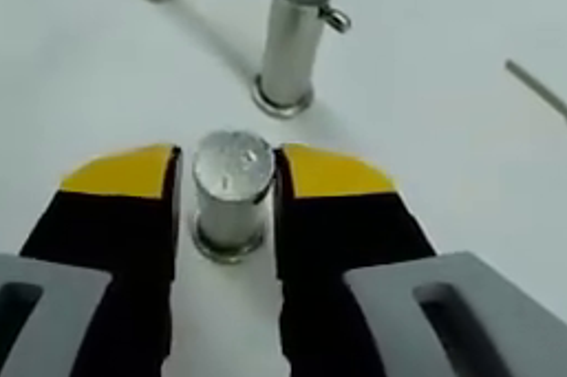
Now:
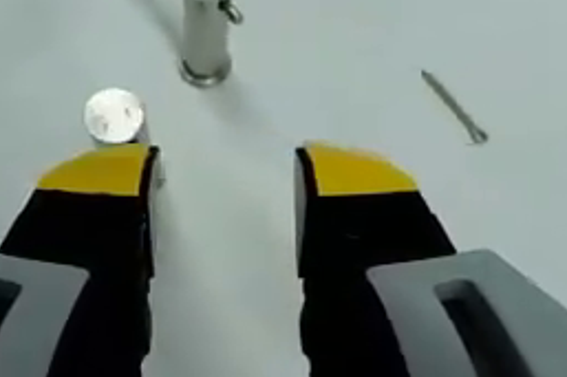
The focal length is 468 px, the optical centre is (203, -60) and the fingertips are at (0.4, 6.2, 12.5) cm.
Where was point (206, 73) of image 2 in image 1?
[288, 103]
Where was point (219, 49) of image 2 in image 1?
[305, 73]
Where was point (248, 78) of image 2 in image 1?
[332, 101]
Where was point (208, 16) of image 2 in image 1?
[301, 30]
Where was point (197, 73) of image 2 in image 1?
[278, 103]
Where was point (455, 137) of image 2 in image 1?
[550, 123]
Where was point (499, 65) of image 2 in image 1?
out of view
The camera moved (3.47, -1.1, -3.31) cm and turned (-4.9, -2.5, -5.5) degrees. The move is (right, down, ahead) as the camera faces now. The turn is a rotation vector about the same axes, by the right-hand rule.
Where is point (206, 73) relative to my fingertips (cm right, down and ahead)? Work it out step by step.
Same point in image 1: (288, 103)
Lens distortion: small
Without the rotation = (288, 103) rotated by (4.9, 2.5, 5.5) degrees = (293, 69)
Shift in x = 293 − 206 = 87 px
Pixels from centre = 293 − 203 = 90 px
Depth = (focal length × move right − pixels from centre × move ahead) / shift = (468 × 3.47 − 90 × (-3.31)) / 87 = (1623.96 − (-297.9)) / 87 = 1921.86 / 87 = 22.1 cm
Right of the camera ≈ 0.1 cm
Down from the camera ≈ 6.5 cm
From the fingertips = (right, down, depth) − fingertips = (0.1, 6.5, 22.1) − (0.4, 6.2, 12.5) = (-0.3, 0.3, 9.6) cm
Between the fingers? no
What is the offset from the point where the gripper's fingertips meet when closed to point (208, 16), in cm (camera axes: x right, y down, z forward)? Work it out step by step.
Same point in image 1: (301, 30)
Lens distortion: small
Without the rotation = (301, 30) rotated by (4.9, 2.5, 5.5) degrees = (314, 0)
Shift in x = 314 − 208 = 106 px
Pixels from centre = 314 − 203 = 111 px
Depth = (focal length × move right − pixels from centre × move ahead) / shift = (468 × 3.47 − 111 × (-3.31)) / 106 = (1623.96 − (-367.41)) / 106 = 1991.37 / 106 = 18.8 cm
Right of the camera = (x − centre x) × depth / focal length = (208 − 203) × 18.8 / 468 = 0.2 cm
Down from the camera = (y − centre y) × depth / focal length = (16 − (-60)) × 18.8 / 468 = 3.1 cm
From the fingertips = (right, down, depth) − fingertips = (0.2, 3.1, 18.8) − (0.4, 6.2, 12.5) = (-0.2, -3.1, 6.3) cm
Between the fingers? no
